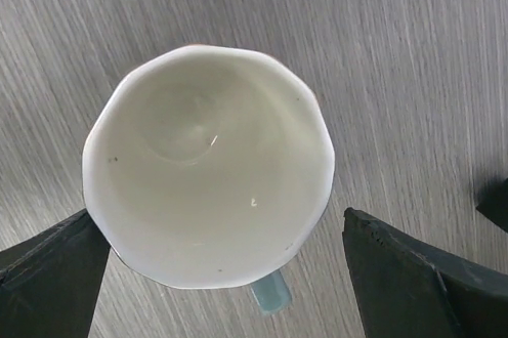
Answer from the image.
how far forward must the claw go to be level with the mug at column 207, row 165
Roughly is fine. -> Approximately 5 centimetres.
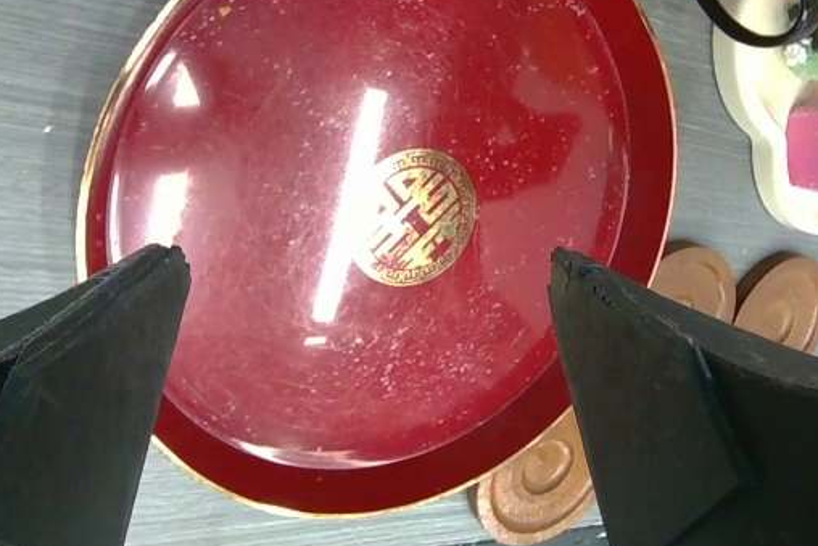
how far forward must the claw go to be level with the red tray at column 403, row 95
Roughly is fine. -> Approximately 14 centimetres.
